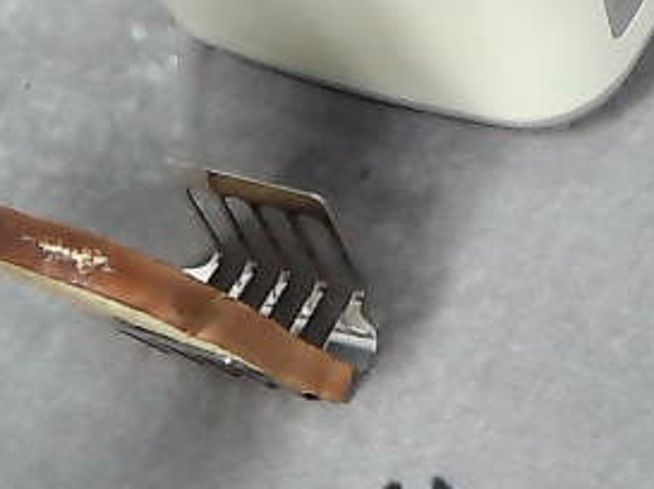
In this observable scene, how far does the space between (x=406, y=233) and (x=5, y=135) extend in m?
0.245

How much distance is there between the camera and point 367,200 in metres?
0.493

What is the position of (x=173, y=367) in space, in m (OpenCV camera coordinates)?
(-0.068, 0.055, 0.488)

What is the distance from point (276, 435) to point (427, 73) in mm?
165

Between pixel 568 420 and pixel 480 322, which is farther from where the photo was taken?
pixel 480 322

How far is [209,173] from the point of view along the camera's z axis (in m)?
0.463

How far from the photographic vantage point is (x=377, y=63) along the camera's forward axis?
1.538 ft

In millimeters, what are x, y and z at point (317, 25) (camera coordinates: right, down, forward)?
(-4, -93, 465)

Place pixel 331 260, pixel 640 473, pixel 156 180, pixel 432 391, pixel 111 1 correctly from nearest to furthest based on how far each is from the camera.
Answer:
pixel 640 473 < pixel 432 391 < pixel 331 260 < pixel 156 180 < pixel 111 1

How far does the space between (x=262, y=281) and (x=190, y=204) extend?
0.069 metres

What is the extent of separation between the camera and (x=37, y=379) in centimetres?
51.3

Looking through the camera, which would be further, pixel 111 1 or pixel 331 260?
pixel 111 1

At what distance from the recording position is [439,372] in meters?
0.438

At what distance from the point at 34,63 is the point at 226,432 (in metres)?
0.265

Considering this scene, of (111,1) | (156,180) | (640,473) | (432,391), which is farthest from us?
(111,1)

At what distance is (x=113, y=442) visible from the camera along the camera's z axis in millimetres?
481

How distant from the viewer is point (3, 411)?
51.1cm

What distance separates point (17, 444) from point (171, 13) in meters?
0.219

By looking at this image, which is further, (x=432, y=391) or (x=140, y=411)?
(x=140, y=411)

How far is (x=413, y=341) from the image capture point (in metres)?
0.450

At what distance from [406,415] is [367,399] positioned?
0.063 feet

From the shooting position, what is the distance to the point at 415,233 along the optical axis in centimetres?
47.5

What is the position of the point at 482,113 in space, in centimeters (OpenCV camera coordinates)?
(6.7, -5.7, 46.6)
